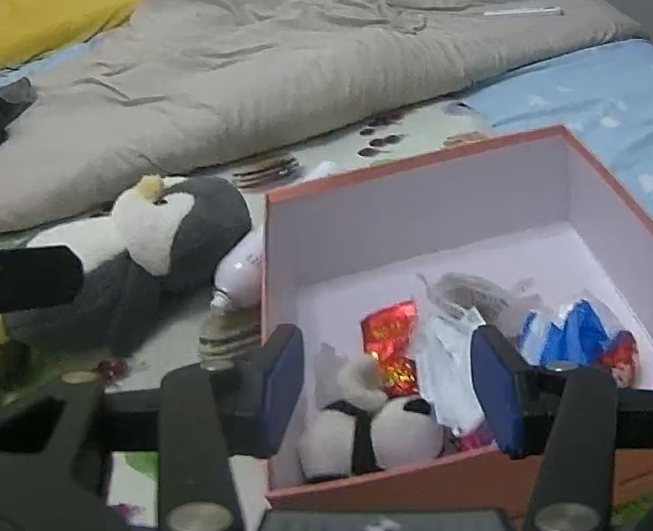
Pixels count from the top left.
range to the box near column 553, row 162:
59 cm
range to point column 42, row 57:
164 cm
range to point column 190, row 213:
64 cm
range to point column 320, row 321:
61 cm
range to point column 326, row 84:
86 cm
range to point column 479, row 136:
80 cm
